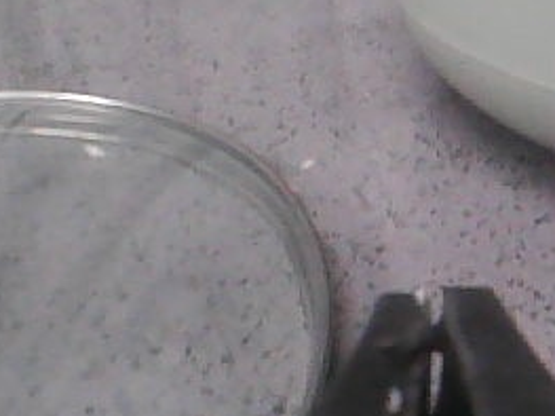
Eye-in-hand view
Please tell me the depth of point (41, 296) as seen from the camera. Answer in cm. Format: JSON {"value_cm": 26.1}
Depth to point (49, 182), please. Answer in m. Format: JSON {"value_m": 0.307}
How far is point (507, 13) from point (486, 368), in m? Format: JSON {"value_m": 0.152}
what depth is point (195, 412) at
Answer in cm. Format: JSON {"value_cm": 22.0}
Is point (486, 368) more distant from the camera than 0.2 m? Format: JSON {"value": false}
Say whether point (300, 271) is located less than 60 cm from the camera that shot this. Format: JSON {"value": true}
